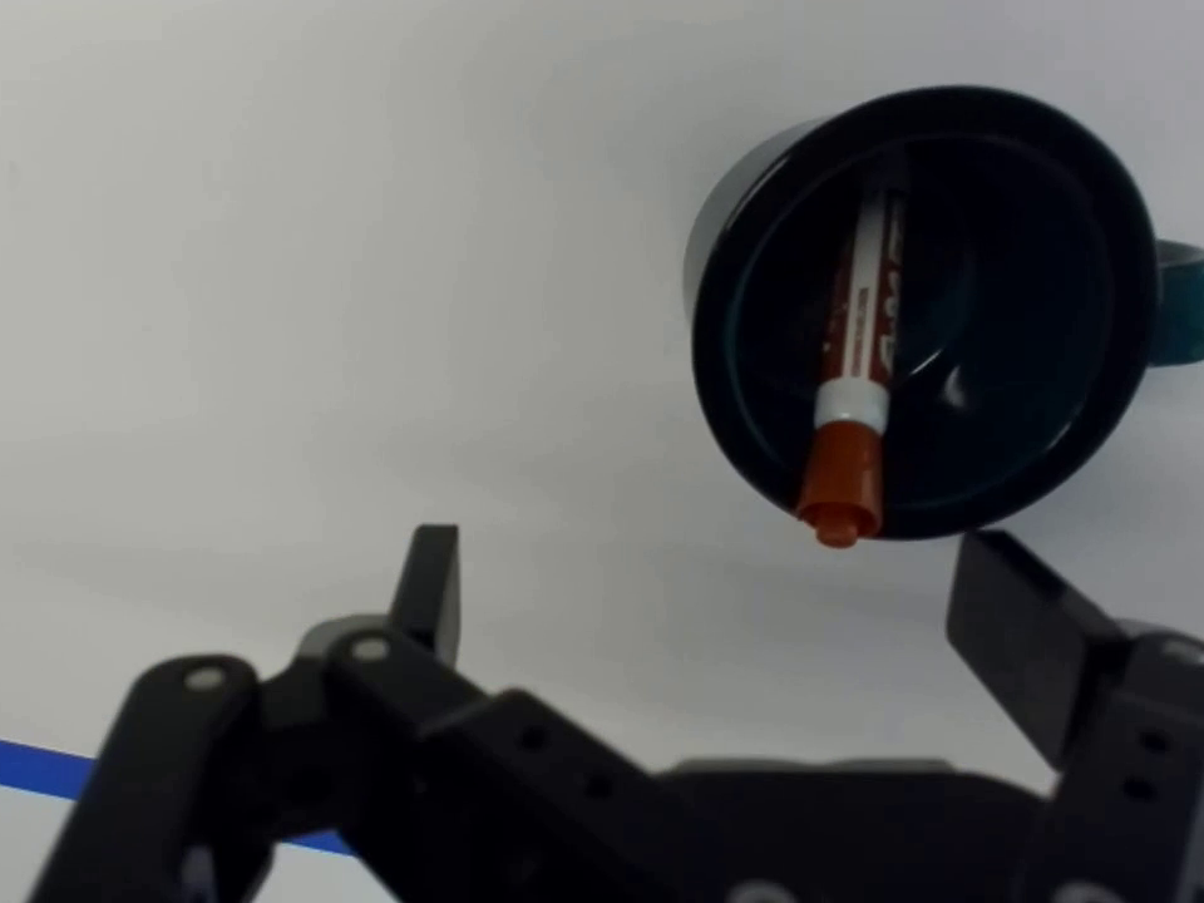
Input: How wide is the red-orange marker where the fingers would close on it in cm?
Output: It measures about 1.6 cm.
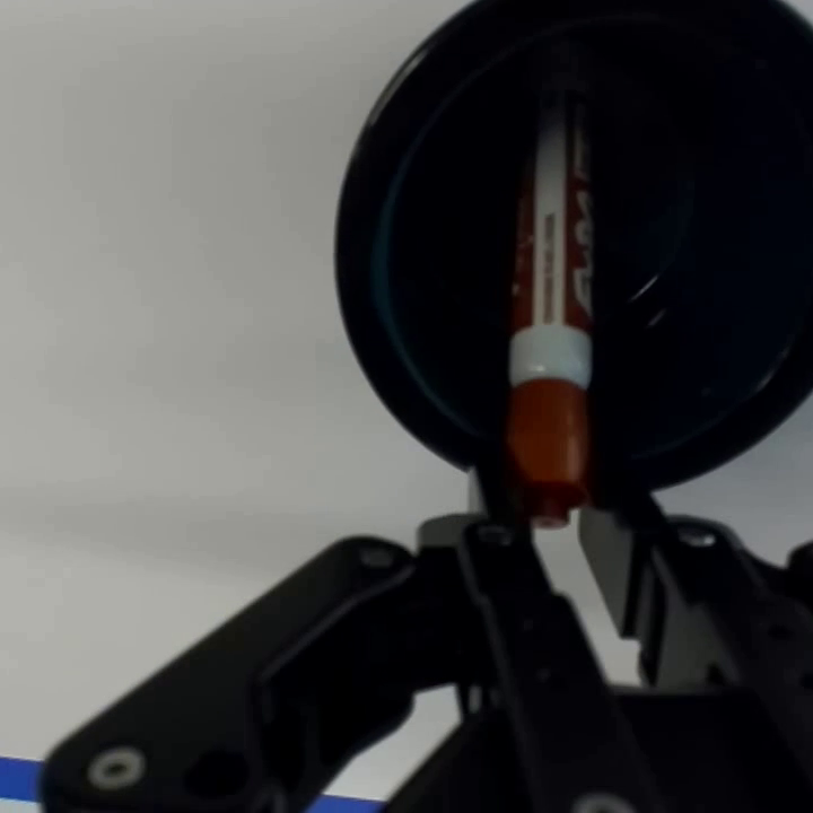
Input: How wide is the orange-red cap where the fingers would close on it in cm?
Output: It measures about 1.5 cm.
